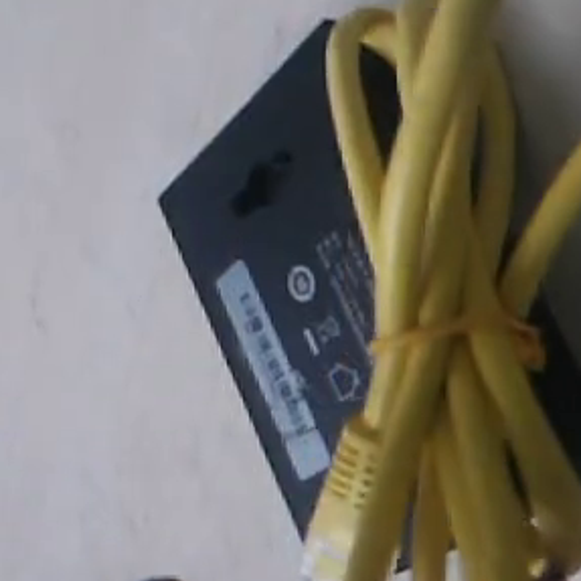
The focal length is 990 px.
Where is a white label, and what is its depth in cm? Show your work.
Pixel: (278, 379)
Edges: (230, 268), (318, 473)
Apparent size = √((318 - 230)² + (473 - 268)²) = 223 px
Physical size ≈ 3.9 cm
Depth = focal length × physical size / apparent size = 990 × 3.9 / 223 = 17.3 cm
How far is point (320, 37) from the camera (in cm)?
15.2
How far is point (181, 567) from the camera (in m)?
0.239
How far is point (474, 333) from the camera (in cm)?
12.2
